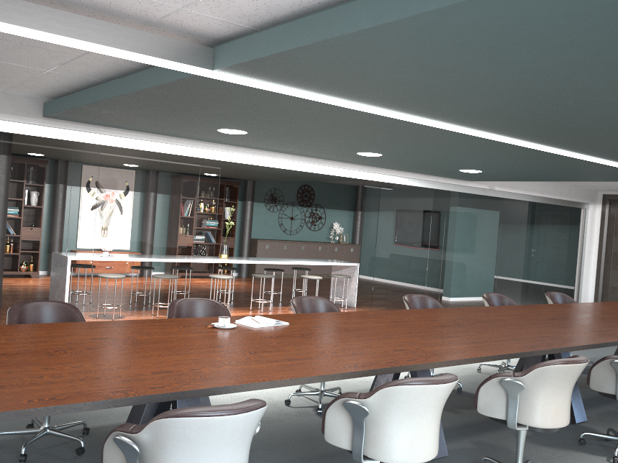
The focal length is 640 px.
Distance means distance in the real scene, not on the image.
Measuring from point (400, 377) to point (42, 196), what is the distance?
11.6 ft

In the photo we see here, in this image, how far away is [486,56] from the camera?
2.47 m

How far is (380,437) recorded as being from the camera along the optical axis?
258cm

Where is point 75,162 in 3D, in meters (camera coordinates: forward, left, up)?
(5.63, 2.07, 0.61)

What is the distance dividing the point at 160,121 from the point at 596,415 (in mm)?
4130

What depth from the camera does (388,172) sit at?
312 inches

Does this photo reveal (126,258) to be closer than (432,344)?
No

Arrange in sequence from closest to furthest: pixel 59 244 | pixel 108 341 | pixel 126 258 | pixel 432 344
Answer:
pixel 108 341
pixel 432 344
pixel 59 244
pixel 126 258

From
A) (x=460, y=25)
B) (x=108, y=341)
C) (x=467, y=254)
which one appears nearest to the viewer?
(x=460, y=25)

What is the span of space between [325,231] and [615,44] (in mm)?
12909

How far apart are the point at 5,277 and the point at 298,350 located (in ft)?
11.0

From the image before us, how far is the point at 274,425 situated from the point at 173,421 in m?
2.34

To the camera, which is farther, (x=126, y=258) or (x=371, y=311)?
(x=126, y=258)

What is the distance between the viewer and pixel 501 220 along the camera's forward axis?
31.4 ft

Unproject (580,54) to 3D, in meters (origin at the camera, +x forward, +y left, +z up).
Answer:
(2.36, -1.00, 0.65)

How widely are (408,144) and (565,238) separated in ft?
21.0

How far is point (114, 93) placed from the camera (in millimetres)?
4060

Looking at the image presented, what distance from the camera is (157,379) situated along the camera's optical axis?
2.40 m

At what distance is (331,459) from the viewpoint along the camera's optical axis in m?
3.63

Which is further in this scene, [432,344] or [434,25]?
[432,344]

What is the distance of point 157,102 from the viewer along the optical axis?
4.12 meters

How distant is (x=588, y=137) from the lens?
4.28 meters

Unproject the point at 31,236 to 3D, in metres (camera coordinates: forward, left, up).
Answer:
(5.43, 2.39, -0.05)
